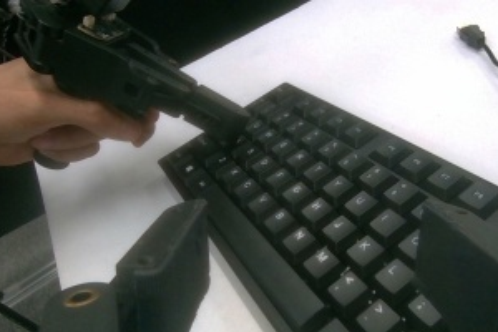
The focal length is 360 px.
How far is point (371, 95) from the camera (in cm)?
29.7
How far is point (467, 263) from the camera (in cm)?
7.7
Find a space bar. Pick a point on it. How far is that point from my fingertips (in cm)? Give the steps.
Where the fingertips would meet: at (308, 226), depth ≈ 11.2 cm
Space bar: at (299, 304), depth ≈ 16.2 cm
Forward = object depth - fingertip depth = 16.2 - 11.2 = 5.0 cm
Right of the fingertips ≈ 0.0 cm
Down from the fingertips ≈ 3.9 cm
Distance = sqrt(forward^2 + right^2 + down^2) = sqrt(5.0^2 + 0.0^2 + 3.9^2) = 6.3 cm
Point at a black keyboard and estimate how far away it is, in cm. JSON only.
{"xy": [317, 186], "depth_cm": 21.1}
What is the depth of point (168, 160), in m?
0.276
